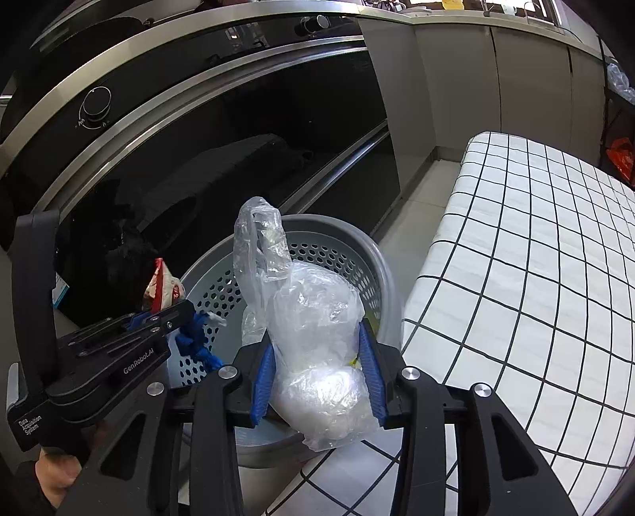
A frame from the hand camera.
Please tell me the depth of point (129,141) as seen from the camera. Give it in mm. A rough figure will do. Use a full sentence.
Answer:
From where the picture was taken, point (129,141) is about 220 millimeters away.
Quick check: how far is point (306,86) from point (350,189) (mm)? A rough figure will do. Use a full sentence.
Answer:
The estimated distance from point (350,189) to point (306,86) is 296 millimeters.
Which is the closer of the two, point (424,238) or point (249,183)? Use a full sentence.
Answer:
Between point (424,238) and point (249,183), the lens is nearest to point (249,183).
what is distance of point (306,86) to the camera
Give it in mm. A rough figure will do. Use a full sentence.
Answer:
Along the camera's viewing axis, point (306,86) is 394 millimeters out.
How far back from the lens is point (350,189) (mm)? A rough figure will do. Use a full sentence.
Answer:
The depth of point (350,189) is 616 millimeters.
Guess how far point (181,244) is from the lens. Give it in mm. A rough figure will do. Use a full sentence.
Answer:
The photo places point (181,244) at a depth of 337 millimeters.
